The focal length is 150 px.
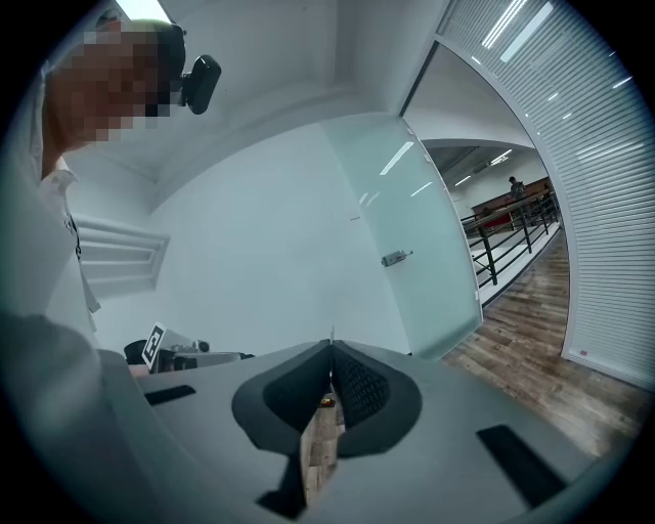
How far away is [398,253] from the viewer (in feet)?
3.453

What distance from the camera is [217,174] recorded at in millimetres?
1194

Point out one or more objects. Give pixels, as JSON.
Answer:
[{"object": "key", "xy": [331, 335]}]

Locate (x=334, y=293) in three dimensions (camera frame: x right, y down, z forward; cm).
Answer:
(3.1, 22.8, 112.5)

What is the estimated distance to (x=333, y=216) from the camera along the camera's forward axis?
1180 millimetres

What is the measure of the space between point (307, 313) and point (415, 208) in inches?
46.51

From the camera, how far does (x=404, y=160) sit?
1.136 m

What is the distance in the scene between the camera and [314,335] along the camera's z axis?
1098 millimetres

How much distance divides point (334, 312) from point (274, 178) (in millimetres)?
1212

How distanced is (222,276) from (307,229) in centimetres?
80.4

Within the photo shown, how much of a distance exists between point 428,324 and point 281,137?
2.154 m

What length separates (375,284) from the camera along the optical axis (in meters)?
1.137

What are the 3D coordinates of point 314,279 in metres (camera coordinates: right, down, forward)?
(-0.113, 0.130, 1.132)

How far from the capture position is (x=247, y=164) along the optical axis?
1.204 metres

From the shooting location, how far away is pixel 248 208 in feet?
3.847
